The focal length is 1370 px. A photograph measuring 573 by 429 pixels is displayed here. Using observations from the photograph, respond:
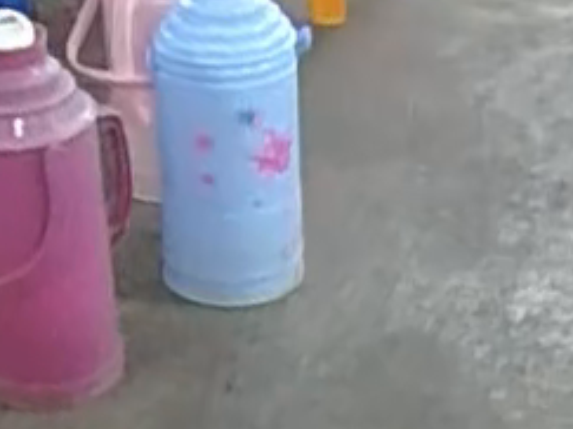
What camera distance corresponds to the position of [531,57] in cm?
227.5

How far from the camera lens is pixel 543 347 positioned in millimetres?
1474

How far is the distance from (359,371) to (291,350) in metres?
0.087

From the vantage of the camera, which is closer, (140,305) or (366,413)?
(366,413)

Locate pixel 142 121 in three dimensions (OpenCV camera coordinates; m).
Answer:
(-0.178, -0.115, 1.709)

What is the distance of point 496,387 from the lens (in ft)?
4.566

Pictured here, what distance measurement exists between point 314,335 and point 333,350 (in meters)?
0.037

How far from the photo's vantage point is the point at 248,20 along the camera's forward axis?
4.684 ft

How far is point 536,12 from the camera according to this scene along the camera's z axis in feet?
8.054

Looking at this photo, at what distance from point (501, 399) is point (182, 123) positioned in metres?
0.457

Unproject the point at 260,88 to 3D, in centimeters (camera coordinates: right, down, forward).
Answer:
(-2.7, -13.1, 144.5)

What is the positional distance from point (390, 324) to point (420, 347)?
0.081 m

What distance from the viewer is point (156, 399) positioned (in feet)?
4.470

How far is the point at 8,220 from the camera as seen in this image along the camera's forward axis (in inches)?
51.89

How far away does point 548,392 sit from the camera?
1.403m

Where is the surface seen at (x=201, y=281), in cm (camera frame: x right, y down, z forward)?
(-9.8, 7.8, 157.9)

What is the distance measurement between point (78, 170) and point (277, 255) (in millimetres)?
281

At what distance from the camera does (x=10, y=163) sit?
4.334 feet

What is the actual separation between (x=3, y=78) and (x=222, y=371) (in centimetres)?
38.2
